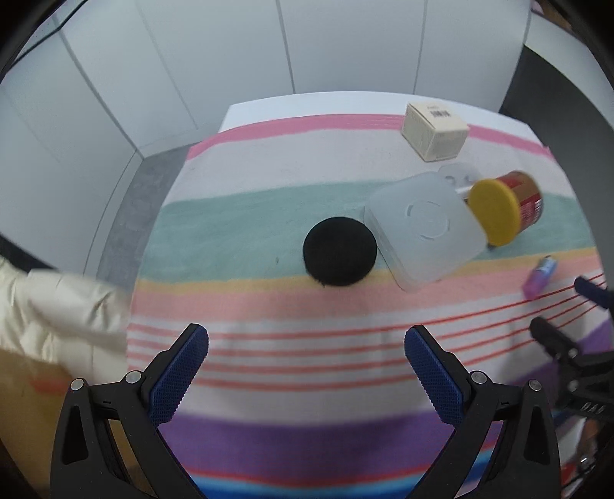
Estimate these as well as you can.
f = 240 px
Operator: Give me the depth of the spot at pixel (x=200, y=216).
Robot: 21 centimetres
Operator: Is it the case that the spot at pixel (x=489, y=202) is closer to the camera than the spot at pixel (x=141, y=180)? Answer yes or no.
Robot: yes
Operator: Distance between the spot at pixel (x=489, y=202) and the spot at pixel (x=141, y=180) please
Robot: 130 centimetres
